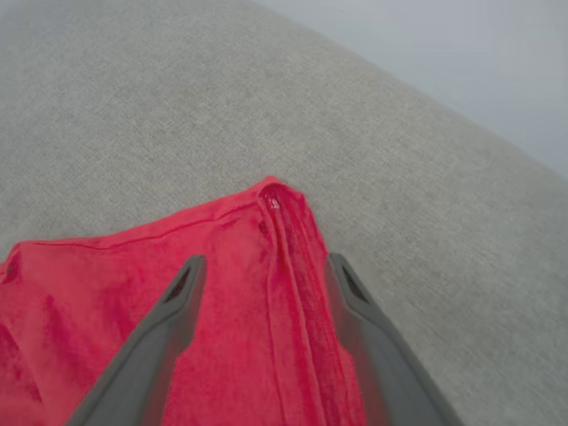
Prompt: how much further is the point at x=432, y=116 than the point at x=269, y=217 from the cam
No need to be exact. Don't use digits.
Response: Five centimetres.

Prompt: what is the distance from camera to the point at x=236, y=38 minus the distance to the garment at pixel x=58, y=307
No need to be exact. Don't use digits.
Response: Ten centimetres.

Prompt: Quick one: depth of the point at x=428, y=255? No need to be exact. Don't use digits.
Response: Nineteen centimetres.

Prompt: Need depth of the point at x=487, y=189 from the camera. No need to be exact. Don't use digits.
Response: Twenty-one centimetres.

